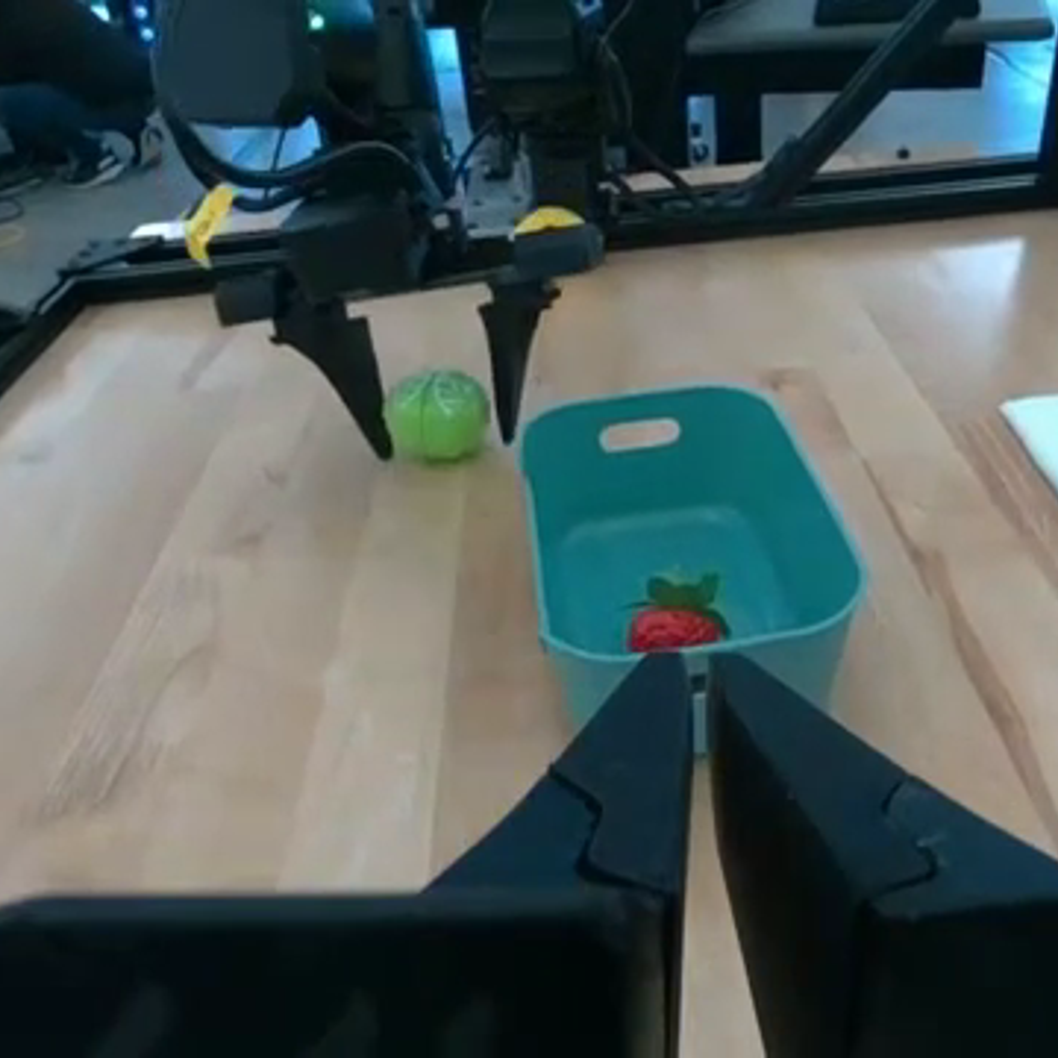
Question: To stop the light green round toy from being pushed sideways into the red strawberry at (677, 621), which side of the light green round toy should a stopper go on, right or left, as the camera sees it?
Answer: Right

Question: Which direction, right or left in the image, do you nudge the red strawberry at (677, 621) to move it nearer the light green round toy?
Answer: Left

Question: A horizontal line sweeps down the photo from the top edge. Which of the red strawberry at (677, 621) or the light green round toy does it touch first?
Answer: The light green round toy

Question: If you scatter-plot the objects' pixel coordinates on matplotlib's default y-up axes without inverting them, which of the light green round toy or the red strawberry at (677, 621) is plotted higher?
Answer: The red strawberry

